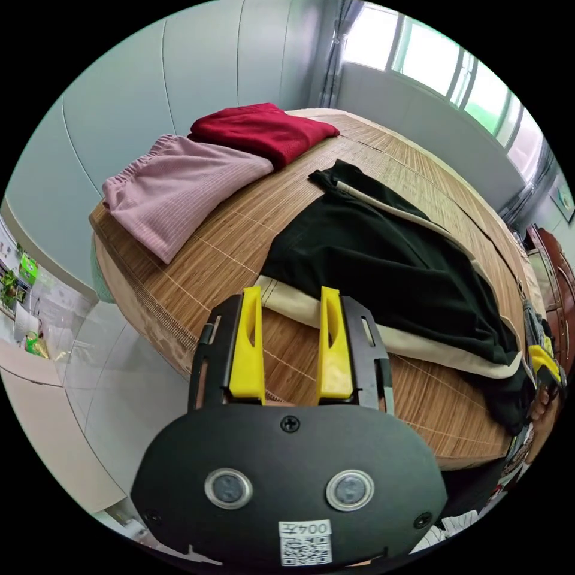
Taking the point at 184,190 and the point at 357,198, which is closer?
the point at 184,190

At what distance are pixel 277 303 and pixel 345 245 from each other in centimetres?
13.7

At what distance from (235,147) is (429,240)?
481 mm

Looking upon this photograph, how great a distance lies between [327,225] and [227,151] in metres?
0.275

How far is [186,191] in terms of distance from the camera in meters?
0.199

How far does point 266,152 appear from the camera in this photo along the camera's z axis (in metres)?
0.298

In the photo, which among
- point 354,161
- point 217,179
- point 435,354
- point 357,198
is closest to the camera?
point 435,354

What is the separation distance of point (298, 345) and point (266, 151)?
1.295ft

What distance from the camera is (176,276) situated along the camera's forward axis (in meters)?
0.201

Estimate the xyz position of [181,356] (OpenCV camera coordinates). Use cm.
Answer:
(-13.1, 7.6, 16.9)

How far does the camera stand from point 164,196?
19.5 centimetres

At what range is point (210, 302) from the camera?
19.5 cm

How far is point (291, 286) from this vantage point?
8.05 inches

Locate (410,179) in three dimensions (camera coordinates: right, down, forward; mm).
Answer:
(412, -387, 412)

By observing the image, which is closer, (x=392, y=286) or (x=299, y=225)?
(x=392, y=286)

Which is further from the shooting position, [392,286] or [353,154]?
[353,154]

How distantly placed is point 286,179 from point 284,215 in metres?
0.119

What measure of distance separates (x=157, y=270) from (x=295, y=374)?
237 mm

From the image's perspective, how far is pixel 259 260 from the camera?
227mm

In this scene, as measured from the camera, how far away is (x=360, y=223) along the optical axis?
253 millimetres

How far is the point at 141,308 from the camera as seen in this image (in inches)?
7.03

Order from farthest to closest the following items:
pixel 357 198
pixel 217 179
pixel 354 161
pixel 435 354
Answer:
pixel 354 161, pixel 357 198, pixel 217 179, pixel 435 354

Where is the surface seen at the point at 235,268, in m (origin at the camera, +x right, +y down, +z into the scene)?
(-0.075, -0.033, 0.218)
